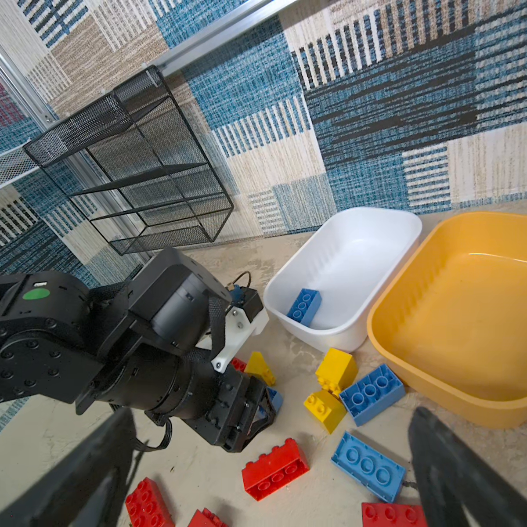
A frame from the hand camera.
If the red lego at (267, 474) started tipping sideways toward the blue lego at (366, 465), which side of the red lego at (267, 474), left or right as the camera sees it, would need a brace?
A) right B) left
Answer: A)
Suppose the red lego at (267, 474) is pushed on its left side, camera view. Does it slide toward the blue lego at (366, 465)?
A) no B) yes
Answer: B)
In a camera frame with z pointing forward, is the z-offset from the blue brick at (305, 306) to the blue lego at (366, 465) positive or negative?
A) negative B) positive
Answer: A)
